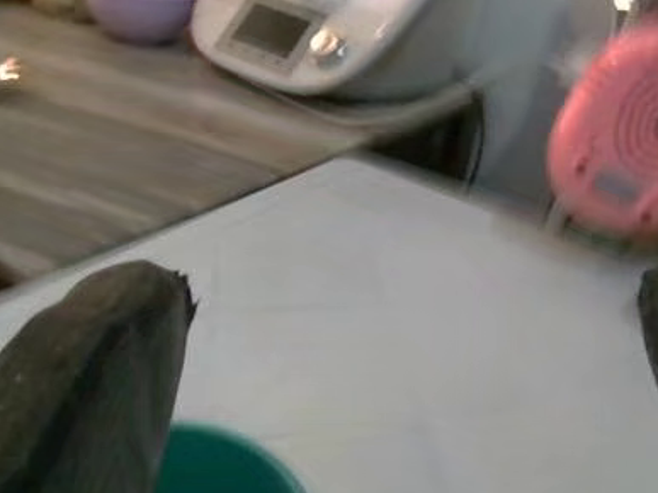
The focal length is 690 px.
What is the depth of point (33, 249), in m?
0.433
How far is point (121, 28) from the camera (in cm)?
86.2
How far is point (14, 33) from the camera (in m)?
0.835
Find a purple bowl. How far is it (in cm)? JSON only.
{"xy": [141, 4], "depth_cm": 84.2}
